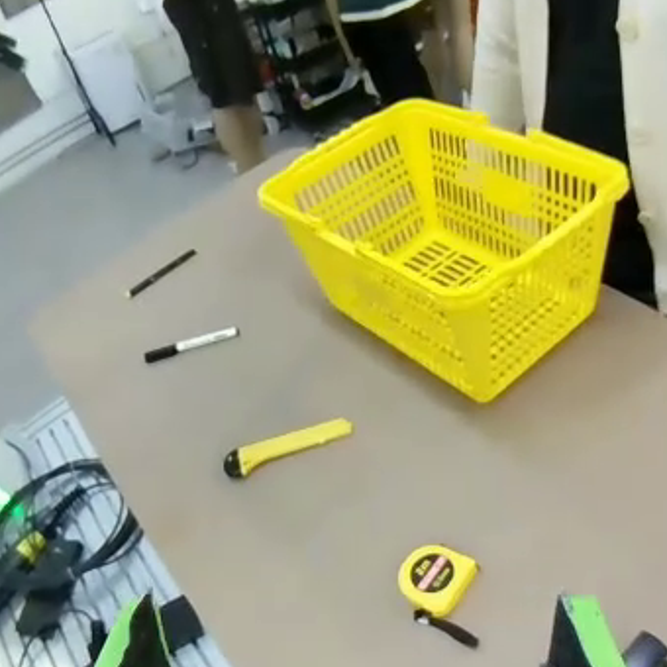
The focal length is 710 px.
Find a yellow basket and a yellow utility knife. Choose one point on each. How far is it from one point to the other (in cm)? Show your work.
Yellow basket: pixel (452, 232), depth ≈ 93.1 cm
Yellow utility knife: pixel (246, 458), depth ≈ 76.7 cm
Difference in the image plane ≈ 38.0 cm
Depth difference = 93.1 - 76.7 = 16.4 cm
Distance = √(difference in the image plane² + depth difference²) = √(38.0² + 16.4²) = 41.4 cm
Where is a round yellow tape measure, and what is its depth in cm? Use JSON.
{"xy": [434, 579], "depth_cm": 60.3}
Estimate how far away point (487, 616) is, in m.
0.586
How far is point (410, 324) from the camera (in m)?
0.725
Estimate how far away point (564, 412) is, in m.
0.706
